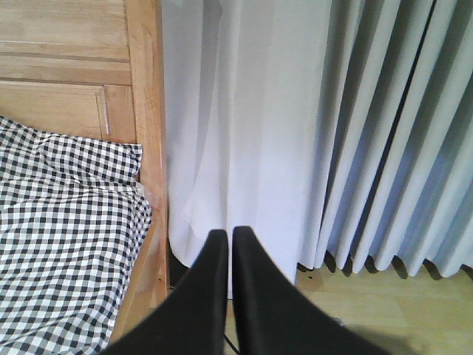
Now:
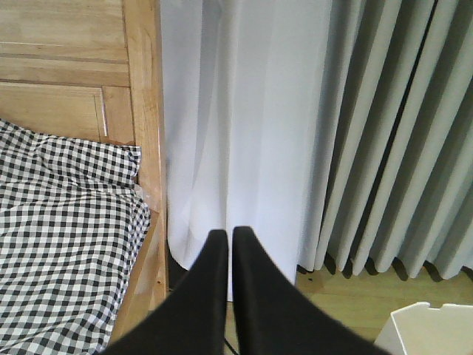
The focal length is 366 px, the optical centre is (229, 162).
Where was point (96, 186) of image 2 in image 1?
[98, 184]
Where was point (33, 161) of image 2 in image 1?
[36, 159]
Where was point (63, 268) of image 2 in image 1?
[66, 264]
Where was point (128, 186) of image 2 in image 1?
[130, 183]
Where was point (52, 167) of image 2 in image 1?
[54, 165]
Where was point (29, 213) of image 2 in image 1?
[32, 210]
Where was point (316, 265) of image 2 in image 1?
[316, 263]
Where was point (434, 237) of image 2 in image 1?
[433, 235]
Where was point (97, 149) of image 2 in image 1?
[99, 146]
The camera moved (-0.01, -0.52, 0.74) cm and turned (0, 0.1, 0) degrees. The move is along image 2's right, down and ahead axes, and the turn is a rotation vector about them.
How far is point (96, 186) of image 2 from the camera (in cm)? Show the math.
Same point in image 1: (98, 184)
Lens distortion: small
With the camera's turn undone = (98, 184) rotated by (0, -0.1, 0) degrees = (97, 184)
Shift in y = 184 - 186 = -2 px, too small to triangulate
Depth by eye ~ 84.4 cm
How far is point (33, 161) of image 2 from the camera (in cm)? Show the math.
Same point in image 1: (36, 159)
Lens distortion: small
With the camera's turn undone = (36, 159) rotated by (0, -0.1, 0) degrees = (35, 159)
Shift in x = 35 - 33 = 2 px, too small to triangulate
Depth by eye ~ 82.3 cm
